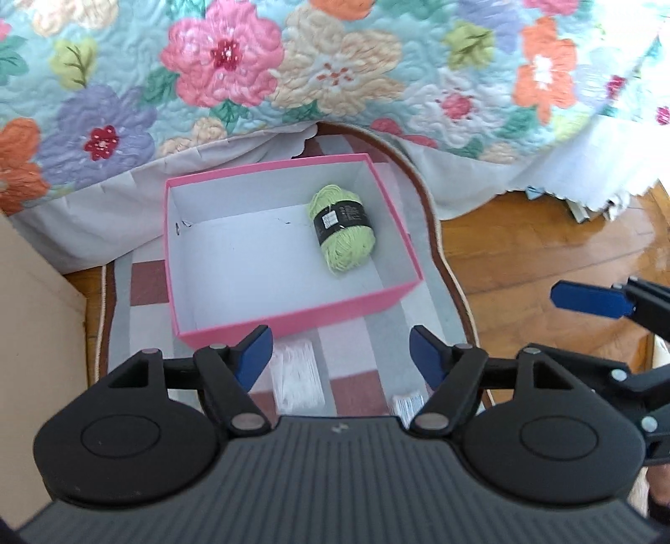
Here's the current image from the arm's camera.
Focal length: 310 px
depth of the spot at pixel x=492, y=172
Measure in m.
Around 0.456 meters.
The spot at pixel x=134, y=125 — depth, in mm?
About 304 millimeters.
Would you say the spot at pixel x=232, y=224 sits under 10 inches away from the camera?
No.
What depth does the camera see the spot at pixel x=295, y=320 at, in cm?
It's roughly 33.8 centimeters from the lens.
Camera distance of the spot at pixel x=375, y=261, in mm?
I'd say 467 millimeters.
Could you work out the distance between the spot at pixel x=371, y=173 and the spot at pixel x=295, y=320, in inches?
Around 9.1 inches, point to point.
